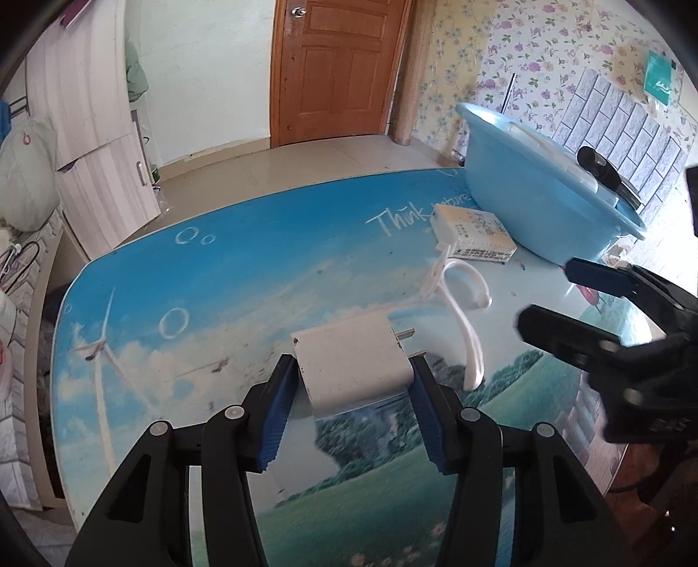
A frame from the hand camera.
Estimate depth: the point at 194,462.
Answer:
0.060 m
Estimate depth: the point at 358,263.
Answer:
0.178 m
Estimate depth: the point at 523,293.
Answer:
0.181 m
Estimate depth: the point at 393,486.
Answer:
0.096 m
